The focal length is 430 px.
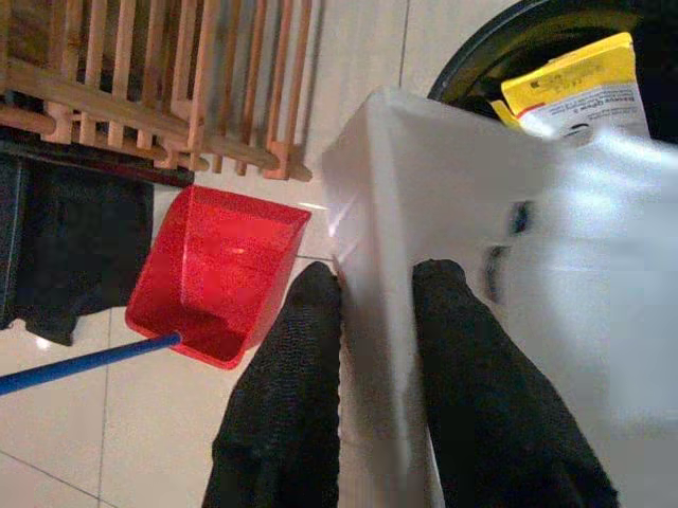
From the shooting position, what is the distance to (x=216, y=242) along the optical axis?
2.502 feet

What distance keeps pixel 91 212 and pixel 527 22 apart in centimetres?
69.3

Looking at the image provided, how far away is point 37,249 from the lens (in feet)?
2.149

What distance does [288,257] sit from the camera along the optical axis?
27.71 inches

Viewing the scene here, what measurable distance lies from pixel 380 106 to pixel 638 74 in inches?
16.36

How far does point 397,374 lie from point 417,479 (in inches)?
0.66

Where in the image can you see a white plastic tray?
(509, 264)

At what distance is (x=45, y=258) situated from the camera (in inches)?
26.36

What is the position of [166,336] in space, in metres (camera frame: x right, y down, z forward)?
(-0.262, 0.121, 0.648)

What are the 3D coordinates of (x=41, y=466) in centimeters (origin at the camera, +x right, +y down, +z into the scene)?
(-66.9, 47.1, 96.7)

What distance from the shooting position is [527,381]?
6.2 centimetres

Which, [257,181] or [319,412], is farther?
[257,181]

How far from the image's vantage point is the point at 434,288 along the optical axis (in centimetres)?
7.9

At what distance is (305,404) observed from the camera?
61mm

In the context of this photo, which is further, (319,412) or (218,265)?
(218,265)

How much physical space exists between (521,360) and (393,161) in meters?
0.043

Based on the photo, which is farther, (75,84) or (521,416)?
(75,84)

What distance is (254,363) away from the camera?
0.218 ft

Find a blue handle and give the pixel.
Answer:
[74, 365]
